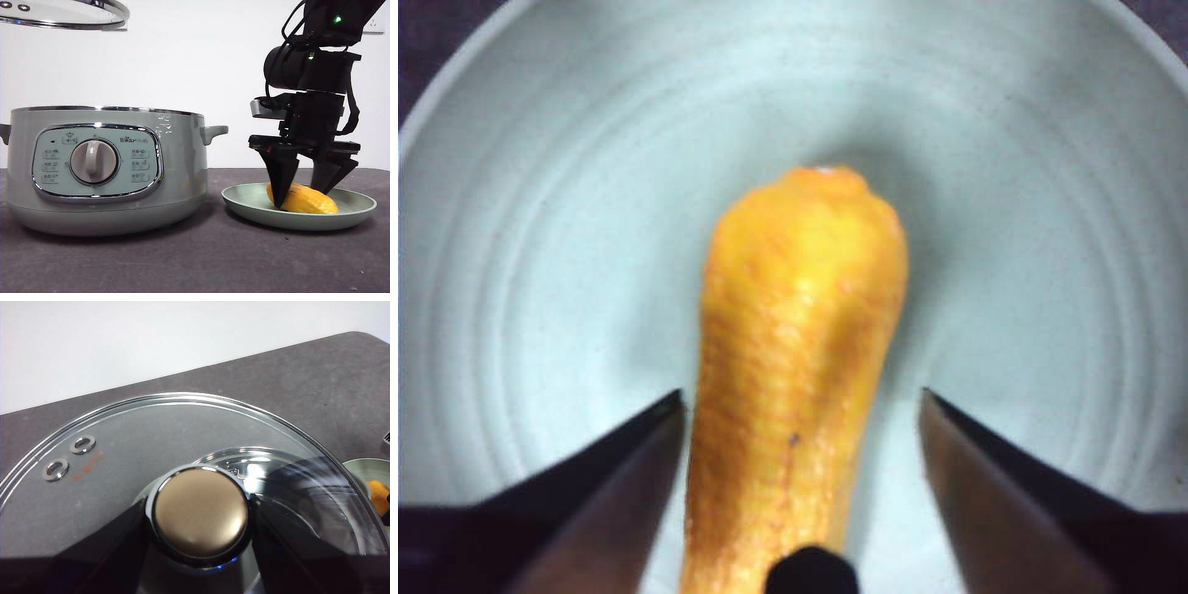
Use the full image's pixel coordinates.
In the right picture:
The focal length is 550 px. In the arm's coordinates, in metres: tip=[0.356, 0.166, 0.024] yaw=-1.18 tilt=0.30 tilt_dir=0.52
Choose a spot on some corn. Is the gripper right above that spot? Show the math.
Corn: at (800, 385)
Spot straight below the gripper: (802, 402)
Gap right in the image ≈ 0.000 m
Gap up in the image ≈ 0.011 m
Image right, in the arm's axes = (cos(yaw), sin(yaw)) = (cos(-1.18), sin(-1.18)) = (0.381, -0.925)
Image up, in the arm's axes = (-sin(yaw), cos(yaw)) = (0.925, 0.381)
Move = gap right × image right + gap up × image up = 0.000 × (0.381, -0.925) + 0.011 × (0.925, 0.381) = (0.010, 0.004) m
Target = tip + move = (0.356, 0.166) + (0.010, 0.004) = (0.366, 0.170) m
Distance to move = √(0.010² + 0.004²) = 0.011 m
Lined up (within 0.02 m)? 0.011 < 0.02, so yes
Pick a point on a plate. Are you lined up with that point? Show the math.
Plate: at (522, 247)
Spot straight below the gripper: (802, 402)
Gap right in the image ≈ -0.069 m
Gap up in the image ≈ 0.036 m
Image right, in the arm's axes = (cos(yaw), sin(yaw)) = (cos(-1.18), sin(-1.18)) = (0.381, -0.925)
Image up, in the arm's axes = (-sin(yaw), cos(yaw)) = (0.925, 0.381)
Move = gap right × image right + gap up × image up = -0.069 × (0.381, -0.925) + 0.036 × (0.925, 0.381) = (0.007, 0.078) m
Target = tip + move = (0.356, 0.166) + (0.007, 0.078) = (0.363, 0.244) m
Distance to move = √(0.007² + 0.078²) = 0.078 m
Lined up (within 0.02 m)? 0.078 ≥ 0.02, so no
